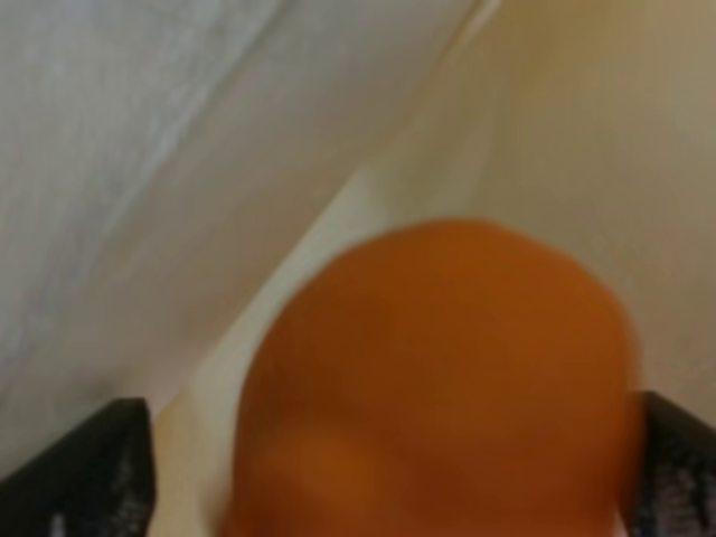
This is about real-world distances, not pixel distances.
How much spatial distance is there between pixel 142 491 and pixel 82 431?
27 millimetres

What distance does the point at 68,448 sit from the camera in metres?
0.097

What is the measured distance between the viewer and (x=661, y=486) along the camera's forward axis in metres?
0.110

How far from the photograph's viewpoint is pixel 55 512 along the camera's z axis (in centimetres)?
9.1

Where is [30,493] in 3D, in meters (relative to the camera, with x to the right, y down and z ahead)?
(-0.041, 0.028, 0.086)

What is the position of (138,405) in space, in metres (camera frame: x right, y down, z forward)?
(-0.038, 0.024, 0.119)

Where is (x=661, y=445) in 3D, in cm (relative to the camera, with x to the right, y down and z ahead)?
(4.8, 2.8, 10.9)

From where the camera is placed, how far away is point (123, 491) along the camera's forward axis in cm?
11.2

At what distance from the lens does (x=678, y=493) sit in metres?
0.105

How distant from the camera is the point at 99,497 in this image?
0.340 feet

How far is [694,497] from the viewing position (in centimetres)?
10.1

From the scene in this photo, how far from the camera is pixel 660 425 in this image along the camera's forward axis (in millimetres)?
109

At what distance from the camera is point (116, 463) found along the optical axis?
110mm
